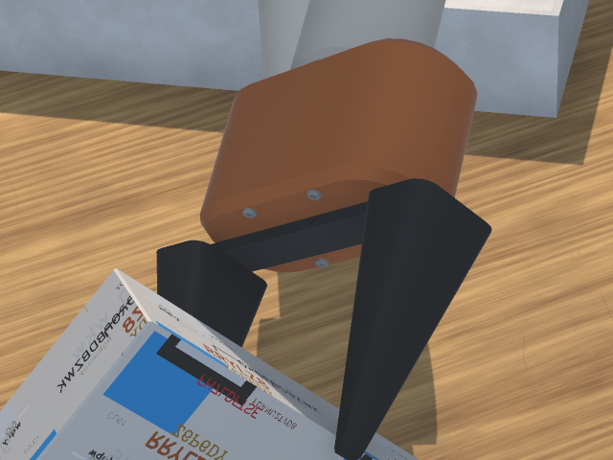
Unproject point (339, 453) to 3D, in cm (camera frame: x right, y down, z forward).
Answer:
(1.1, 7.4, 63.5)

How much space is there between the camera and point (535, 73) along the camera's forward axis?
1.241m

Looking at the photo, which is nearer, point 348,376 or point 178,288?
point 348,376

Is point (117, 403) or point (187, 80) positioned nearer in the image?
point (117, 403)

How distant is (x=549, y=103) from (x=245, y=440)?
669mm

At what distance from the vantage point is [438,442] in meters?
1.000

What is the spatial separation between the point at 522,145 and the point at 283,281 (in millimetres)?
204

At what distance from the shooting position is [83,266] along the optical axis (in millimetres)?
1147

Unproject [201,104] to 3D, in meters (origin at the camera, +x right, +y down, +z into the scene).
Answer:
(-0.070, -0.084, 1.294)

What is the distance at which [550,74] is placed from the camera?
1.239m

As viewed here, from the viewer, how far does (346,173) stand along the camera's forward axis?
0.674 m

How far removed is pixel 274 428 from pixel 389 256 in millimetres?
70

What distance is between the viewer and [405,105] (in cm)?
68.1

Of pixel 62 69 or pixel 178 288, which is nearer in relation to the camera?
pixel 178 288

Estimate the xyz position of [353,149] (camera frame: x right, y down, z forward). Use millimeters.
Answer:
(17, -28, 675)

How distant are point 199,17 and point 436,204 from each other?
0.654 meters

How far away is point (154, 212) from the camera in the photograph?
119.0 centimetres

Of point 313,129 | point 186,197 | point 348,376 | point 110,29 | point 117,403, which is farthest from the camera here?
point 110,29

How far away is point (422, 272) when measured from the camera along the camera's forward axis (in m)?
0.649

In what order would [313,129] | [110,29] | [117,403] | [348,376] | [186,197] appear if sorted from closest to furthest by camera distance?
[117,403], [348,376], [313,129], [186,197], [110,29]

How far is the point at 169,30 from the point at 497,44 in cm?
22.2

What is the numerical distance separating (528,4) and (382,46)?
2.307 ft

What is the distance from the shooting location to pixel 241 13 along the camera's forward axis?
1.271 meters
